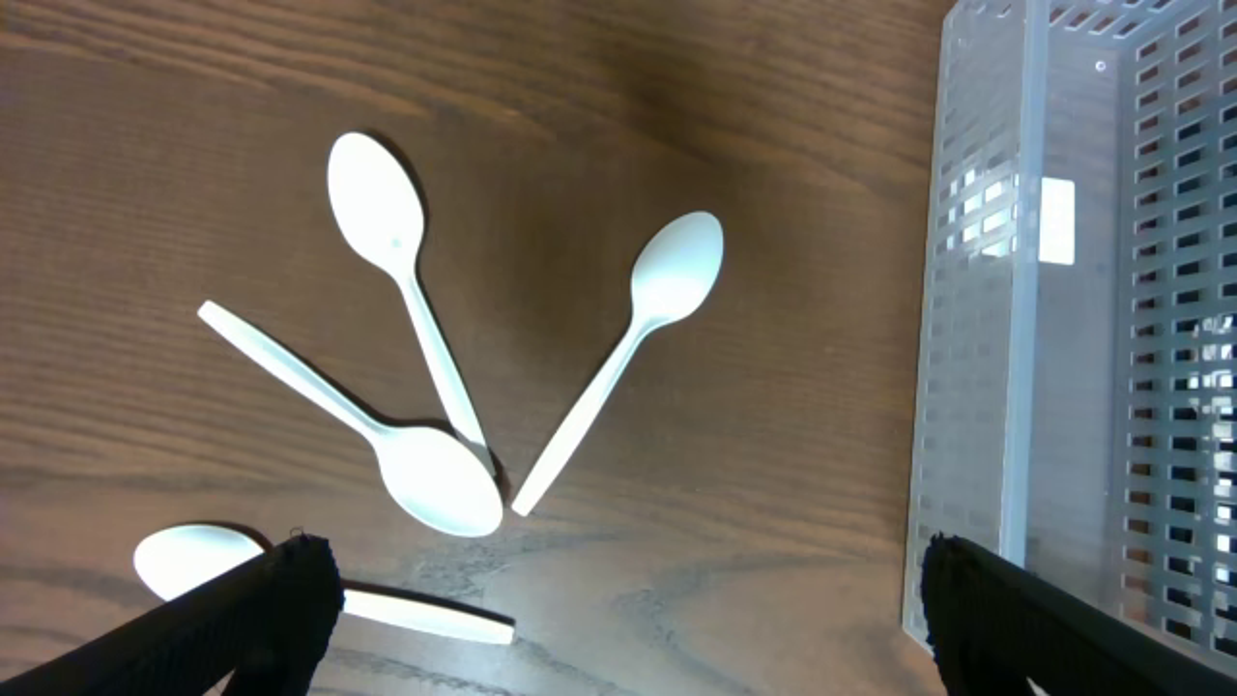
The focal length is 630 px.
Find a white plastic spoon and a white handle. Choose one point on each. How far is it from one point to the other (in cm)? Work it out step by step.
White plastic spoon: at (677, 269), depth ~ 30.3 cm
White handle: at (252, 341), depth ~ 28.5 cm
Difference in the image plane ~ 19.9 cm
Depth difference = 30.3 - 28.5 = 1.8 cm
Total distance = sqrt(difference in the image plane**2 + depth difference**2) = sqrt(19.9**2 + 1.8**2) = 20.0 cm
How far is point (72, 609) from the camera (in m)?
0.269
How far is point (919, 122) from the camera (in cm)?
32.5
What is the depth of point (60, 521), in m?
0.272
